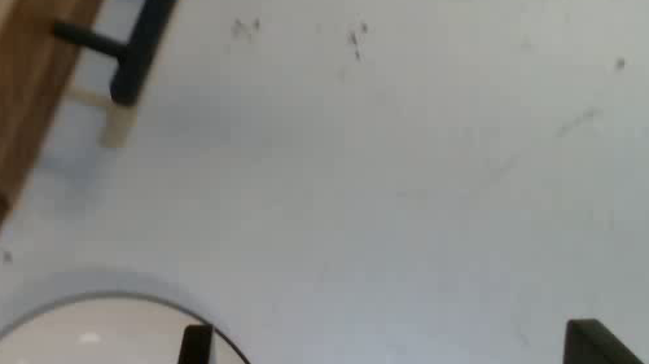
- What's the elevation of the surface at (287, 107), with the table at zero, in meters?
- approx. 0.000 m
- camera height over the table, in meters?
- approx. 0.447 m
